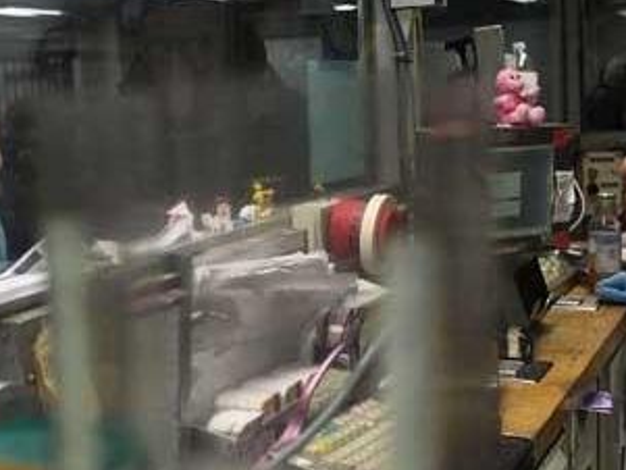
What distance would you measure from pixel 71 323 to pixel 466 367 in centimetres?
23

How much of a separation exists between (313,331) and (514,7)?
155 inches

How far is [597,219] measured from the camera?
4462mm

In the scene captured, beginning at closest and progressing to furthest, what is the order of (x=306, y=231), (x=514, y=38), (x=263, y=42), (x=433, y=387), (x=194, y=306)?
(x=433, y=387) < (x=194, y=306) < (x=306, y=231) < (x=263, y=42) < (x=514, y=38)

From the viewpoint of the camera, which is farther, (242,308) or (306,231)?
(306,231)

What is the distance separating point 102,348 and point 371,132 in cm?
315

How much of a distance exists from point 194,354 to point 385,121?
2.08 meters

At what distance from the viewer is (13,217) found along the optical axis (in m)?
1.38

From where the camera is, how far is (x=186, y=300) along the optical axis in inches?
59.7

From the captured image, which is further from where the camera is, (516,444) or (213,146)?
(516,444)

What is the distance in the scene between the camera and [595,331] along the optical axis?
3.19 m

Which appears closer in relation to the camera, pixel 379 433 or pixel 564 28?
pixel 379 433

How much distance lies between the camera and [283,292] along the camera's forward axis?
2.15 meters

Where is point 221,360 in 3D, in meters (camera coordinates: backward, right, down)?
(-1.93, -0.18, 0.24)

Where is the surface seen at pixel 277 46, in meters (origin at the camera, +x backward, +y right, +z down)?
(-3.35, -0.12, -0.63)

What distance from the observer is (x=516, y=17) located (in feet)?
18.5

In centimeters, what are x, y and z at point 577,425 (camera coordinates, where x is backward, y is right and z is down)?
(-291, 73, 53)

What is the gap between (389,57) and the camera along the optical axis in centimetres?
367

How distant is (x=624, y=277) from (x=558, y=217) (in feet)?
1.50

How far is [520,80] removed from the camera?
365 cm

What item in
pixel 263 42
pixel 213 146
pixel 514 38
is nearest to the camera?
pixel 213 146

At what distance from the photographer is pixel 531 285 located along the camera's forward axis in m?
3.03

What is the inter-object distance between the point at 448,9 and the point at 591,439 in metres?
1.79
